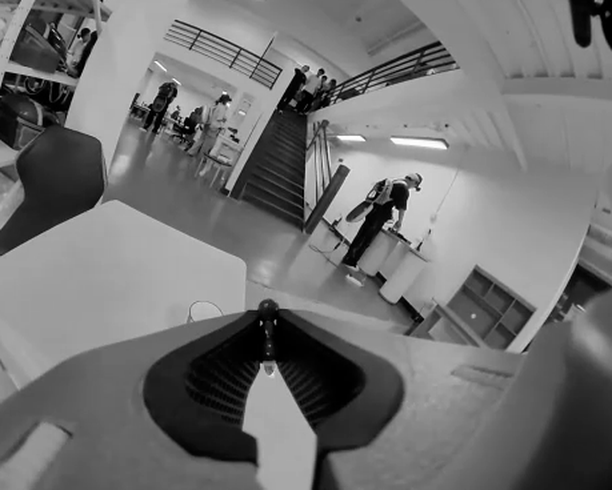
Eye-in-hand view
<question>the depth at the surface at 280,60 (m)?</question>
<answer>5.01 metres</answer>
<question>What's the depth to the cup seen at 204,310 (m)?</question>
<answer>0.41 metres</answer>
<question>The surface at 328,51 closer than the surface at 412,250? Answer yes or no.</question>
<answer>no</answer>
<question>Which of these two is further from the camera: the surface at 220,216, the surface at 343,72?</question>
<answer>the surface at 343,72</answer>
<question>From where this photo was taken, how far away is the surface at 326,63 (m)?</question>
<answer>5.24 metres</answer>
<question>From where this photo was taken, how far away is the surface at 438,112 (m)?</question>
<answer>2.26 metres</answer>
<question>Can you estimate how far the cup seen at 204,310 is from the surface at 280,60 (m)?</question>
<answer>7.81 metres</answer>
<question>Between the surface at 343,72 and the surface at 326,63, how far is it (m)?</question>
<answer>0.68 metres</answer>
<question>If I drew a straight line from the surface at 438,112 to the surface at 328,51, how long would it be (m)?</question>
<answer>5.50 metres</answer>
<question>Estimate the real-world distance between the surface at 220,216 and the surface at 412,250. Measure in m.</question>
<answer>2.44 metres</answer>
